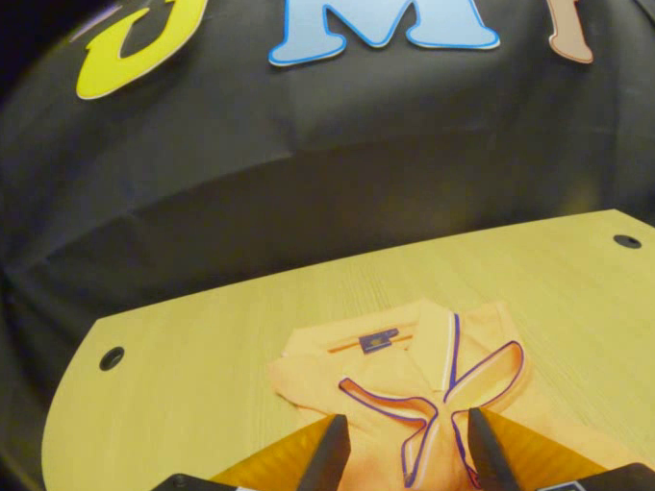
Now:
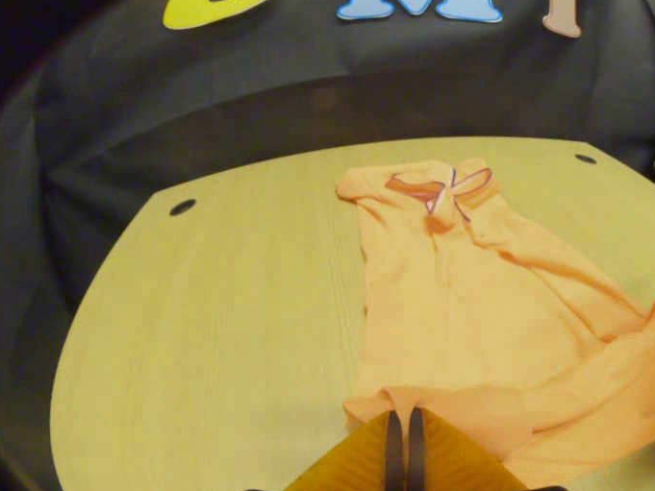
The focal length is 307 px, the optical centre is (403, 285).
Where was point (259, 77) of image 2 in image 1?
[181, 169]
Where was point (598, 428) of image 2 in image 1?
out of view
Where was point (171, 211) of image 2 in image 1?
[101, 363]
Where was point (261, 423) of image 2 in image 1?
out of view
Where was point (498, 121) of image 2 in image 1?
[514, 198]
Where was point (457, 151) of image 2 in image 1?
[464, 262]
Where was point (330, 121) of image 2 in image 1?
[280, 227]
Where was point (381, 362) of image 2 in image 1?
out of view
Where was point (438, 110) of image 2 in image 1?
[429, 193]
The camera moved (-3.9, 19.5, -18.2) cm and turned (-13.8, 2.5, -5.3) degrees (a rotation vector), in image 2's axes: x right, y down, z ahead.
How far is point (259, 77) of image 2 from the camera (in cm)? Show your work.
Same point in image 1: (181, 169)
Lens distortion: too large to triangulate
Depth: about 48.1 cm
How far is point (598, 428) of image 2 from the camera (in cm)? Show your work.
Same point in image 1: out of view, so can't triangulate
Depth: about 17.3 cm
